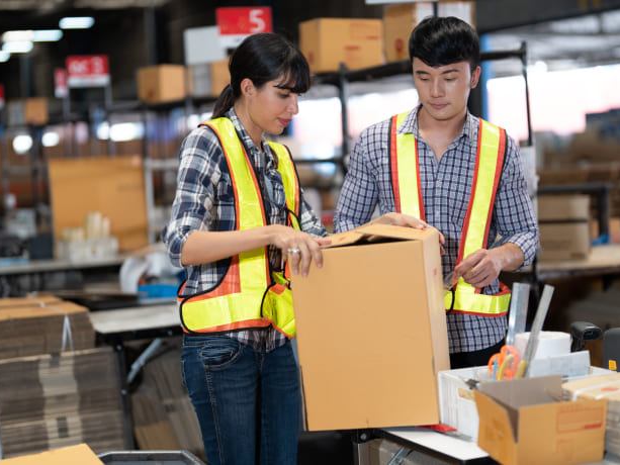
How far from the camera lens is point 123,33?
61.7 ft

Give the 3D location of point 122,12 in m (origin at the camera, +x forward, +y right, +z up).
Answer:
(17.78, -4.09, 4.81)

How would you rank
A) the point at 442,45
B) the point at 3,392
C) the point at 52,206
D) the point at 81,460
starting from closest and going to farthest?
the point at 81,460
the point at 442,45
the point at 3,392
the point at 52,206

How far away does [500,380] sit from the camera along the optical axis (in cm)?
163

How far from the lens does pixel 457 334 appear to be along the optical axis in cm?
219

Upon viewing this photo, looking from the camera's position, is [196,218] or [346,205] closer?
[196,218]

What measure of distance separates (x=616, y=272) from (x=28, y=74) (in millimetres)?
20295

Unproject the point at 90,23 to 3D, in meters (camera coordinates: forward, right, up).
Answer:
(18.48, -4.99, 4.75)

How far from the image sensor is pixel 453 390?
1.80 m

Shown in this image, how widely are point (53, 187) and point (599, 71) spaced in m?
11.9

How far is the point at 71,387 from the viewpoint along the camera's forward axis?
379cm

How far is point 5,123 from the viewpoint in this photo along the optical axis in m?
13.3

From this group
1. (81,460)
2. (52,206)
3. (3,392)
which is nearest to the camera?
(81,460)

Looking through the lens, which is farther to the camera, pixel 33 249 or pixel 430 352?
pixel 33 249

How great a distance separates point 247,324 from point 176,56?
15.7m

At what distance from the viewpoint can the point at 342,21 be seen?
524 centimetres

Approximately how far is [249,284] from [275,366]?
24 centimetres

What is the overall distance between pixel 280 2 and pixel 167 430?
11.3 meters

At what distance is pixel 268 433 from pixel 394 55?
3.10 m

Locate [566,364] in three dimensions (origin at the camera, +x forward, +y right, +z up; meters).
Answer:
(1.84, 0.58, -0.30)

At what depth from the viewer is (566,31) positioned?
48.1 feet

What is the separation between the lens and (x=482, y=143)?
2.25 metres

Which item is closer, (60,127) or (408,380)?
(408,380)
